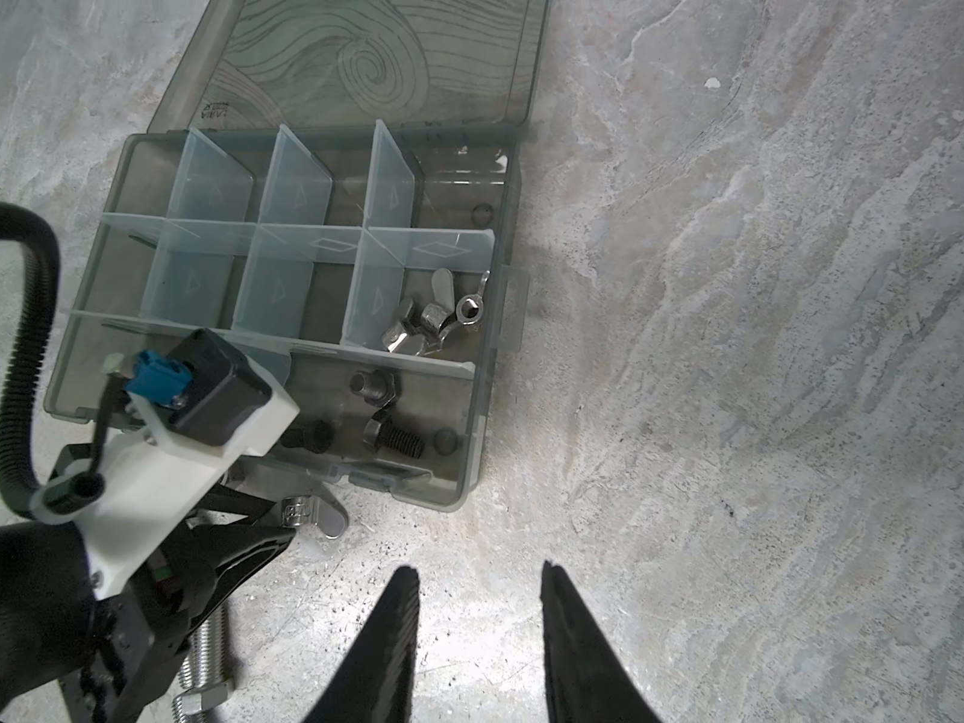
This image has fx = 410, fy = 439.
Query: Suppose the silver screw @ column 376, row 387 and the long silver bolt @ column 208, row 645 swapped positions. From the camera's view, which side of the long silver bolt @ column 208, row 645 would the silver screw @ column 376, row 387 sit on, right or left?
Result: left
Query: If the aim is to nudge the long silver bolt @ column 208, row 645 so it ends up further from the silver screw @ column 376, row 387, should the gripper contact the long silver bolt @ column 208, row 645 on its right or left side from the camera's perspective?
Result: right
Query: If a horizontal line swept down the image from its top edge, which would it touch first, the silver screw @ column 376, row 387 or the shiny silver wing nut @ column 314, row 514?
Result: the silver screw
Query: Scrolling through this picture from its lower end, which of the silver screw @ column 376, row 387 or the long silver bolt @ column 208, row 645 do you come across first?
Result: the long silver bolt
